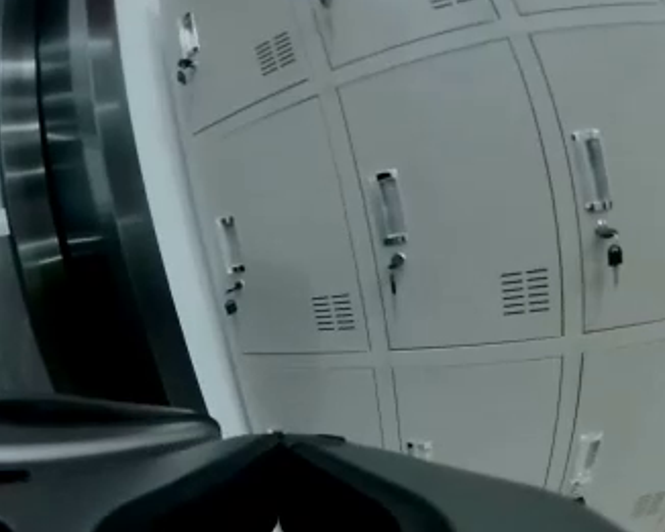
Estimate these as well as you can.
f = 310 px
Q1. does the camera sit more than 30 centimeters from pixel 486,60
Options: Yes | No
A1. Yes

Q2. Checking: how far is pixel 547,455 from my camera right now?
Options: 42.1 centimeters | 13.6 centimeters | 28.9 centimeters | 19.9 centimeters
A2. 42.1 centimeters

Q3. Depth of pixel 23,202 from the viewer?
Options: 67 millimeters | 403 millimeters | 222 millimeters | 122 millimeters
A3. 403 millimeters

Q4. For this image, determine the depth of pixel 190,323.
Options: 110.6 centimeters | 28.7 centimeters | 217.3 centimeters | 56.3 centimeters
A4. 56.3 centimeters

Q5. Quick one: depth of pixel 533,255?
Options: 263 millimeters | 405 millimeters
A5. 405 millimeters

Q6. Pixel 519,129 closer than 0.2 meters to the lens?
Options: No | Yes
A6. No

